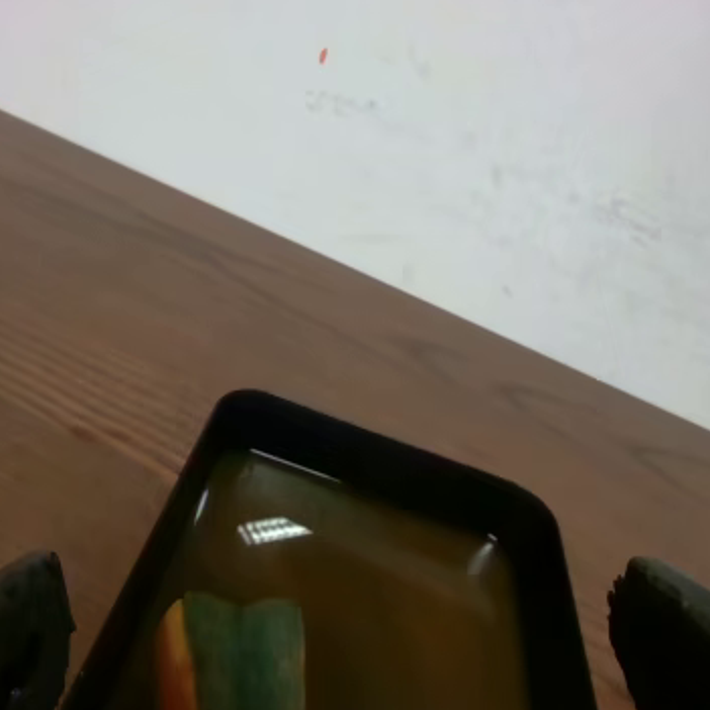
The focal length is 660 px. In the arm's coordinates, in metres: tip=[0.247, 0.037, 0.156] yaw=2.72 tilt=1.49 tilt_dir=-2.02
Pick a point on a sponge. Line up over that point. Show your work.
Sponge: at (233, 656)
Spot straight below the gripper: below the image
Gap right in the image ≈ 0.011 m
Gap up in the image ≈ 0.081 m
Image right, in the arm's axes = (cos(yaw), sin(yaw)) = (cos(2.72), sin(2.72)) = (-0.912, 0.409)
Image up, in the arm's axes = (-sin(yaw), cos(yaw)) = (-0.409, -0.912)
Move = gap right * image right + gap up * image up = 0.011 * (-0.912, 0.409) + 0.081 * (-0.409, -0.912) = (-0.043, -0.069) m
New position = tip + move = (0.247, 0.037) + (-0.043, -0.069) = (0.204, -0.032) m
Distance to move = sqrt((-0.043)^2 + (-0.069)^2) = 0.081 m
Already lined up (within 0.02 m)? 0.081 >= 0.02, so no
